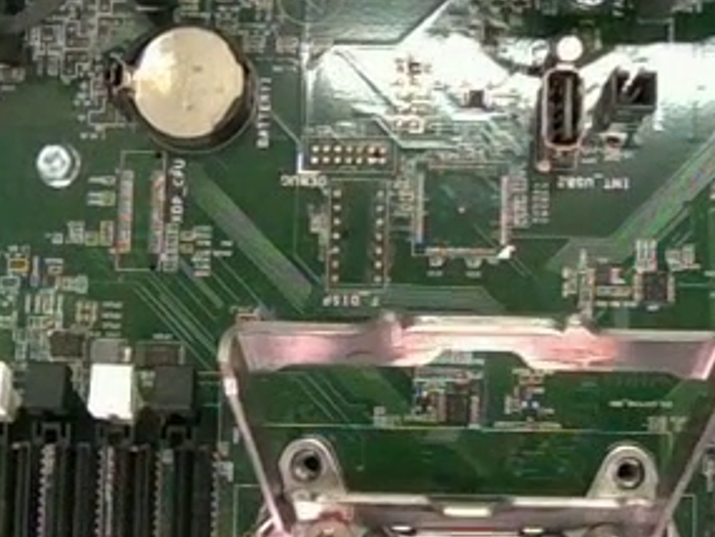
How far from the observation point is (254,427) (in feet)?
0.568

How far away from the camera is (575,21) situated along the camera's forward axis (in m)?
0.180

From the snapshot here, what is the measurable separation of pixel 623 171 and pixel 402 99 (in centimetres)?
4.2

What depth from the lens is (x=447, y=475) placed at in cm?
17.0

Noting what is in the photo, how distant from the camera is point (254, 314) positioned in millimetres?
177

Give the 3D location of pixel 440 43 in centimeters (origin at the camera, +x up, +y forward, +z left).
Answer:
(4.0, 18.1, -1.5)

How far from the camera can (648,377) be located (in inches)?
6.64

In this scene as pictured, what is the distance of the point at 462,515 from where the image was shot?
0.164m

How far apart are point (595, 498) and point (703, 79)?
0.253 ft

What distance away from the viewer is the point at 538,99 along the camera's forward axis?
17.6 centimetres

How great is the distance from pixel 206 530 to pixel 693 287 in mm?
95

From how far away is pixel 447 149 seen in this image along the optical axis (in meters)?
0.178

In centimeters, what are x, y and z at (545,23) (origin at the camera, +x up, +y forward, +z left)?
(4.4, 18.0, -3.4)

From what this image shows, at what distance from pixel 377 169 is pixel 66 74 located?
2.32 inches
